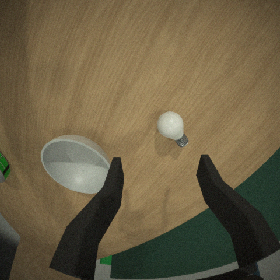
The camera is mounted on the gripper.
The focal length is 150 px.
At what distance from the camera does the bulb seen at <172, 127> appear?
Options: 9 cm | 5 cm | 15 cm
15 cm
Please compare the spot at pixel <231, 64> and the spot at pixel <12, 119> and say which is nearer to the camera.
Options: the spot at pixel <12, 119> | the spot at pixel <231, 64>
the spot at pixel <231, 64>
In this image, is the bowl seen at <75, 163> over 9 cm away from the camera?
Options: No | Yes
Yes
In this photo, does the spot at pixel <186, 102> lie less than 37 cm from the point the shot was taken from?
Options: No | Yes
Yes
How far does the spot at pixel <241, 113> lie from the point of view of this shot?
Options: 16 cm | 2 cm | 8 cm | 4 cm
16 cm
